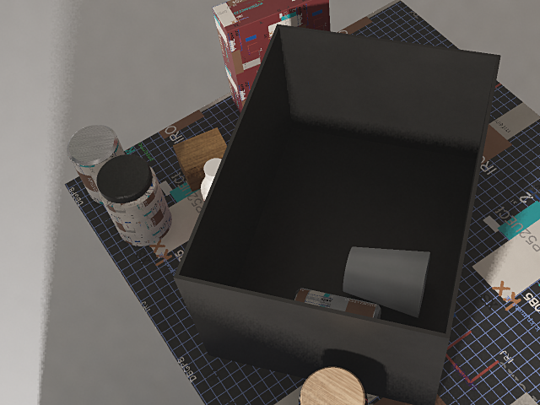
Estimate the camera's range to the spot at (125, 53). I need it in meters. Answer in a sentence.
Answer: The depth is 2.507 m.
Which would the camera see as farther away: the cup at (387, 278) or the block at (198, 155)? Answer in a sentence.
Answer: The more distant is the block.
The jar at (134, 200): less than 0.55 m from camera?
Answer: no
